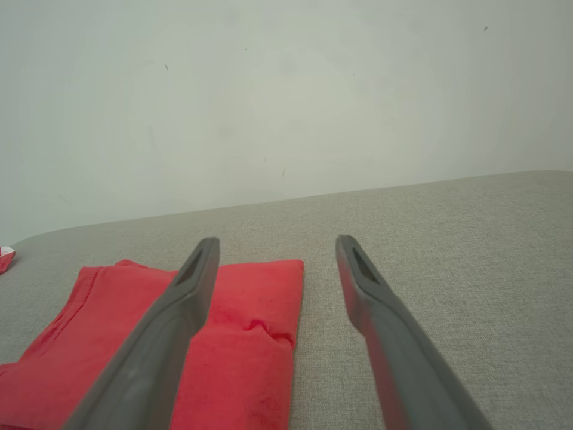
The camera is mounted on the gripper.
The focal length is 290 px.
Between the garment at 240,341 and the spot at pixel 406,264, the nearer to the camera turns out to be the garment at 240,341.
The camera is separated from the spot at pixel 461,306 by 21.3 cm.
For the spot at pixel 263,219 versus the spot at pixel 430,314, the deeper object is the spot at pixel 263,219.
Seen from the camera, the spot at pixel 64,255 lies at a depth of 43.1 cm.
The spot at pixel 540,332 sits 18.2 cm from the camera.
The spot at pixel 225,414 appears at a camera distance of 15.5 cm.
